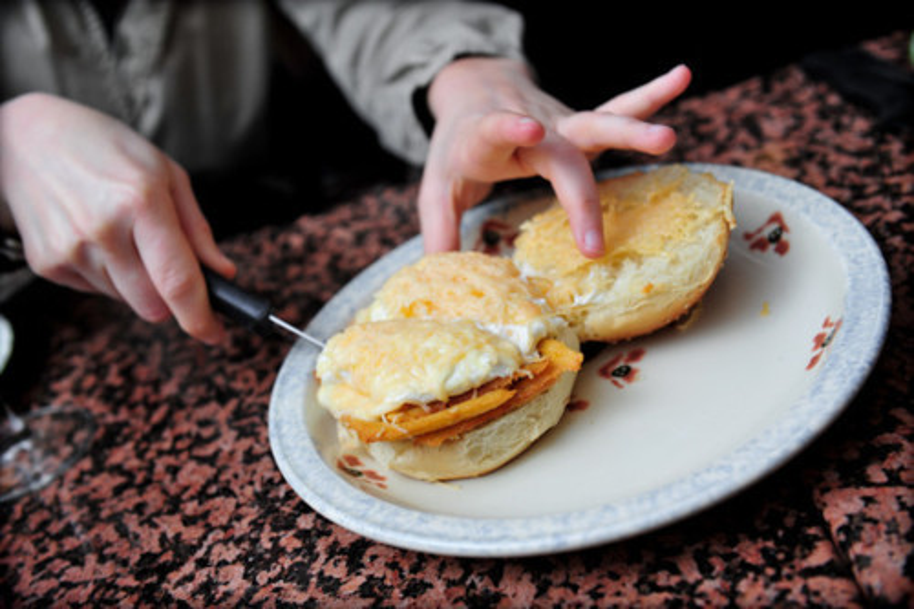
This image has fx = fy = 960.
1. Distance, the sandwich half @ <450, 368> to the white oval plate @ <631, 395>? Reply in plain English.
Straight-line distance, the sandwich half @ <450, 368> to the white oval plate @ <631, 395>: 3 inches.
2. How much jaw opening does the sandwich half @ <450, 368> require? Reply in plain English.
The sandwich half @ <450, 368> is approximately 4 inches in width.
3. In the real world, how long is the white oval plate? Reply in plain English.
The estimated length of the white oval plate is 10 inches.
